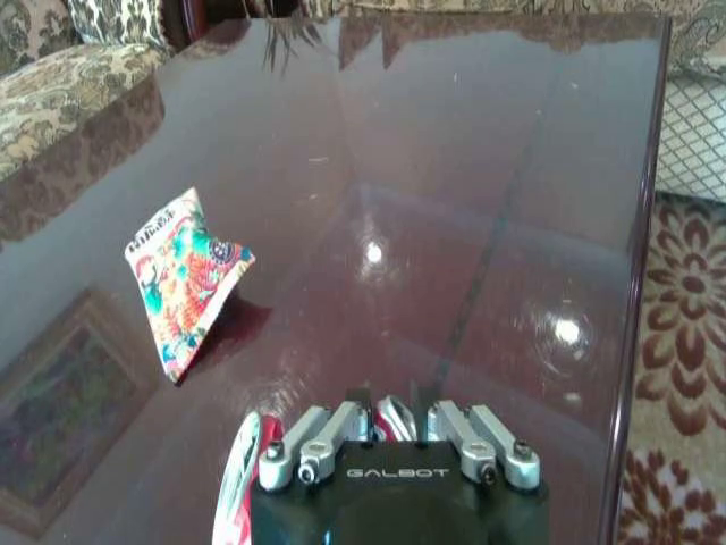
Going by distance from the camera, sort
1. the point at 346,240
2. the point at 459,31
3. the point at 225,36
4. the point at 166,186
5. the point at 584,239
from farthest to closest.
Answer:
1. the point at 225,36
2. the point at 459,31
3. the point at 166,186
4. the point at 346,240
5. the point at 584,239

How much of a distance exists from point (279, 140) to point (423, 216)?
24.0cm

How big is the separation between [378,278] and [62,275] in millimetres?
367

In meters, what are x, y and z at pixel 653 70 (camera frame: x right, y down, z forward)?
(0.312, -0.167, 0.401)

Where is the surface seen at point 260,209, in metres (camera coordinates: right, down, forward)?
(-0.119, -0.055, 0.407)

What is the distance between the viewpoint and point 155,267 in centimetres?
29.6

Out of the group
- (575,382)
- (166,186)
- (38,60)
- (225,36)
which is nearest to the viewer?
(575,382)

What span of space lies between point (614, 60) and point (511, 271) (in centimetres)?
29.2

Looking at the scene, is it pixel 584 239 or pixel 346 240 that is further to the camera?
pixel 346 240

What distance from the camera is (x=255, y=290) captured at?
0.336 meters

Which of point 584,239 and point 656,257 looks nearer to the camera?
point 584,239

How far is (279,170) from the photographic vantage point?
445 mm

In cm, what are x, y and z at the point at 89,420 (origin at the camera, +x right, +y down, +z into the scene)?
(-22.2, 8.6, 29.0)

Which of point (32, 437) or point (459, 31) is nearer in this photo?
point (32, 437)

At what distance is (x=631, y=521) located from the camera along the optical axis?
62.2 centimetres

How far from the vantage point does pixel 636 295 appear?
0.252 m

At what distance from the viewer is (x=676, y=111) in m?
0.846

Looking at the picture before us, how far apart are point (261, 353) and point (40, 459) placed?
0.575 ft

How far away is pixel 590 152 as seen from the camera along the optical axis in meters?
0.345

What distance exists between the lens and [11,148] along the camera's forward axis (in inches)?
33.82

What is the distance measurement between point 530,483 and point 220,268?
251 millimetres

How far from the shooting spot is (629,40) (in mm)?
448

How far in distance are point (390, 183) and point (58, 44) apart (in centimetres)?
155.1
